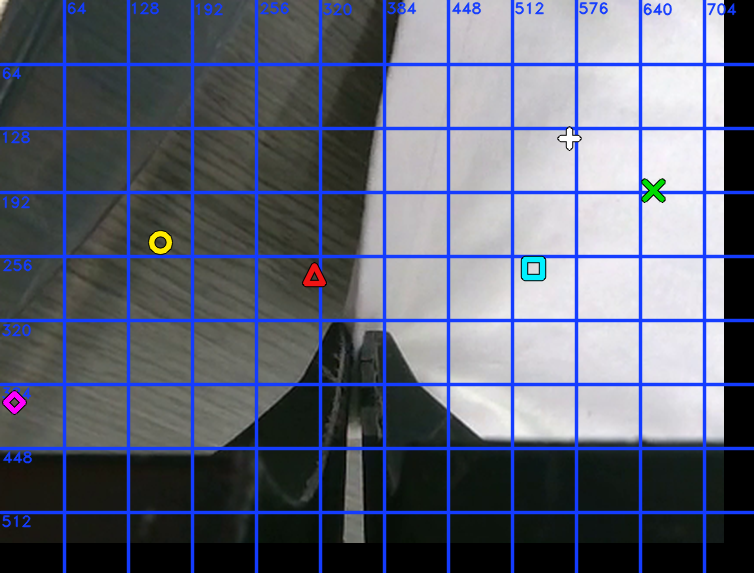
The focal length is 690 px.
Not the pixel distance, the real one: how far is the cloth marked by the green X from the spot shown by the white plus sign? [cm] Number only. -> 3.1
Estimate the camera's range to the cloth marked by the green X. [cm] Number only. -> 18.3
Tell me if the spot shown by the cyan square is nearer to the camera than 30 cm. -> Yes
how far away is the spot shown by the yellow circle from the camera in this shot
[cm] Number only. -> 16.2
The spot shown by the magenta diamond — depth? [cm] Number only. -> 16.6
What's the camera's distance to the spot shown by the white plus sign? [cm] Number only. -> 17.2
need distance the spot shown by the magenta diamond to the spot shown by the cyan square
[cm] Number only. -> 13.3
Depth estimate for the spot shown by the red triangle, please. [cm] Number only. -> 17.5
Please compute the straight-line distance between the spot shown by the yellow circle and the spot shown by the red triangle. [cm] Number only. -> 3.8
